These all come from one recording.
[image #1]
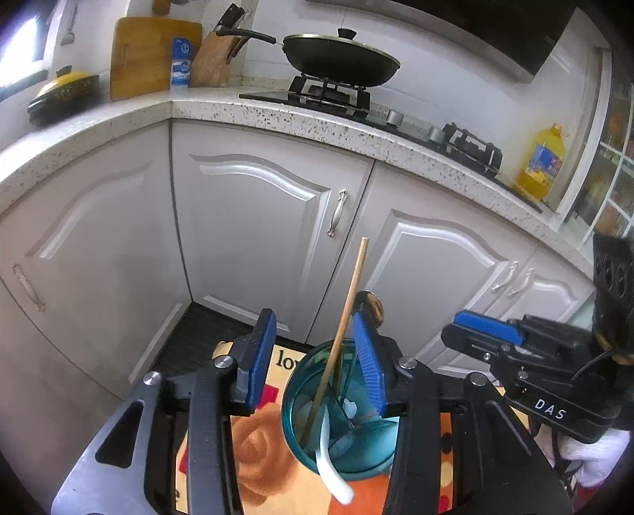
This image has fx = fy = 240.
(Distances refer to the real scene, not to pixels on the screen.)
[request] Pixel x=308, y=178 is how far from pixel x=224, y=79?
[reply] around 59.6 cm
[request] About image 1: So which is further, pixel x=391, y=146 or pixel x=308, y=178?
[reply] pixel x=308, y=178
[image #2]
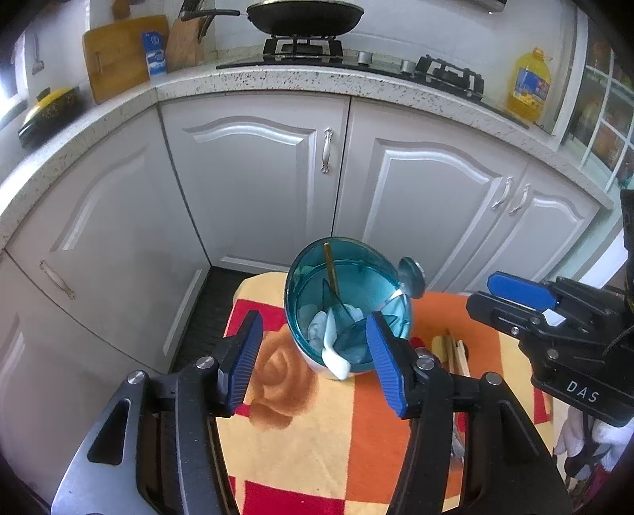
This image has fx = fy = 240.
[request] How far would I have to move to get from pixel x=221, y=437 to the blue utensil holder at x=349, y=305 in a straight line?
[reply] around 22.9 cm
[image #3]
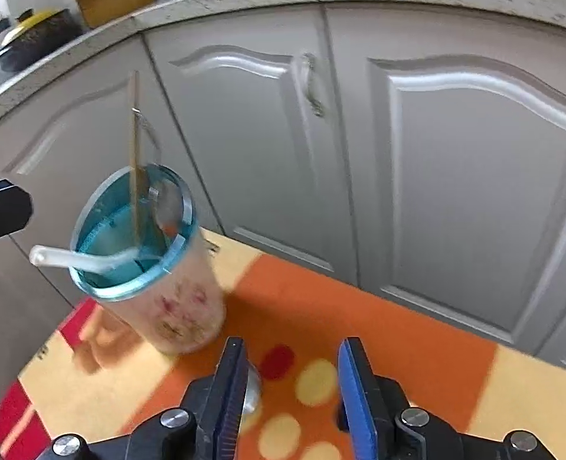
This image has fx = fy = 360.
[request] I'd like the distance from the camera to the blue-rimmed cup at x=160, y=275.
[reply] around 25.0 cm
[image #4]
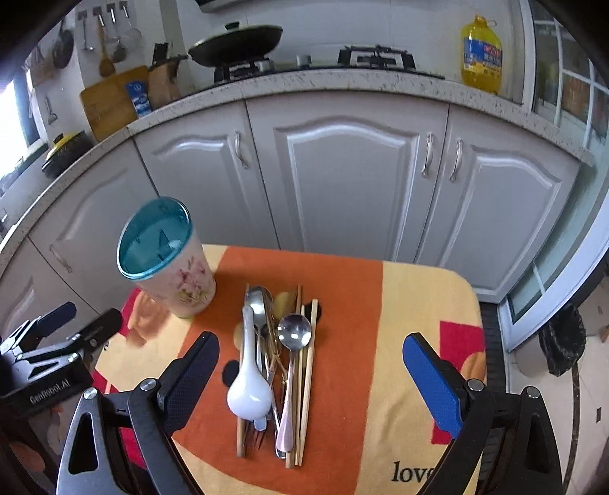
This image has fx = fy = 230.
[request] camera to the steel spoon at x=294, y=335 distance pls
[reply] around 26.2 cm
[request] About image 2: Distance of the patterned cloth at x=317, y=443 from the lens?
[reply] around 22.9 cm
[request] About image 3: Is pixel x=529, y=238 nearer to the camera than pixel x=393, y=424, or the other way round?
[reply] pixel x=393, y=424
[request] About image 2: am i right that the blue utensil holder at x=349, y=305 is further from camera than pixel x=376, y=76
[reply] no
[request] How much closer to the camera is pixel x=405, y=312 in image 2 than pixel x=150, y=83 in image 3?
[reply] 51.8 cm
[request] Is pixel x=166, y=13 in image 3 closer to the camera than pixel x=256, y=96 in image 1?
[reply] no
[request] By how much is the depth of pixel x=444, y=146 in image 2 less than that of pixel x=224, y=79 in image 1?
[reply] 22.3 cm
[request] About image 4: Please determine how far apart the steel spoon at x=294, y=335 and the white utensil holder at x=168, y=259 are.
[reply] around 16.9 cm
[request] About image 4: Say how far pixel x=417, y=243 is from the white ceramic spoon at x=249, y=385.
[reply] around 58.9 cm
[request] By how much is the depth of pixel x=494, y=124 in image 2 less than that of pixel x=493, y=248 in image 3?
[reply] 19.5 cm
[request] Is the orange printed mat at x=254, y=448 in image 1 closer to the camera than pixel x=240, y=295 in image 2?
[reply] yes
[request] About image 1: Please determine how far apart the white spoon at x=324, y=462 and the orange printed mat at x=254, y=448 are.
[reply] around 14.2 cm
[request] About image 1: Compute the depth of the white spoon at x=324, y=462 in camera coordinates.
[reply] around 12.9 cm
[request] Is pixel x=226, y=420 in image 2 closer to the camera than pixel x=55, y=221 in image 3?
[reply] yes
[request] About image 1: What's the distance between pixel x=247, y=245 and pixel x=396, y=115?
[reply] around 45.8 cm
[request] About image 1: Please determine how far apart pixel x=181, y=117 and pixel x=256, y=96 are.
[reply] around 16.2 cm
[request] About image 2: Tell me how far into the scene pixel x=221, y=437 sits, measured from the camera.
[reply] around 22.5 cm
